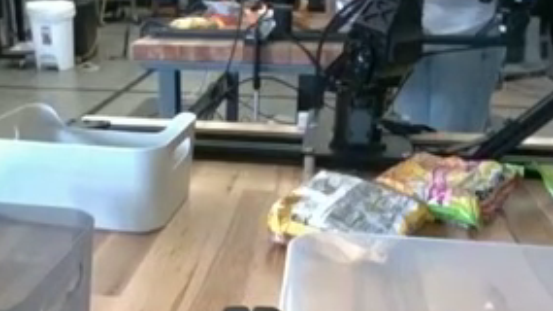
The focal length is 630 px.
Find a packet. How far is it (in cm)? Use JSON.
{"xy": [460, 185], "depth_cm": 58.9}
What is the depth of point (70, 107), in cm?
430.8
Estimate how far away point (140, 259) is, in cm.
52.5
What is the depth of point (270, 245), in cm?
54.7
